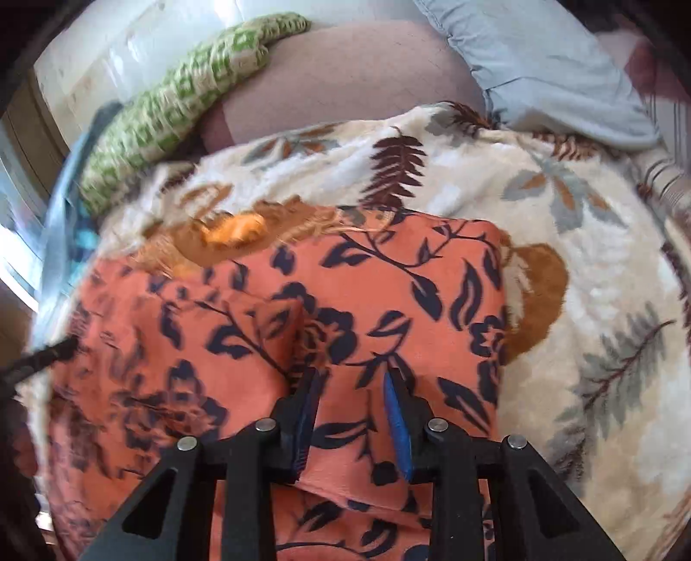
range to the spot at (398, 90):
0.31 m
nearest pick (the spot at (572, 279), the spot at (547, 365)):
the spot at (547, 365)
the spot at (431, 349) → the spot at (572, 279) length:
0.13 m
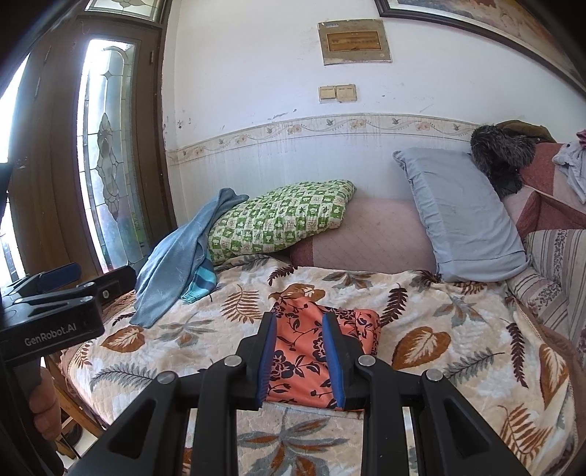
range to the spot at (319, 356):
0.36 m
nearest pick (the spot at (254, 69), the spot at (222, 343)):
the spot at (222, 343)
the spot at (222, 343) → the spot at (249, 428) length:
0.23 m
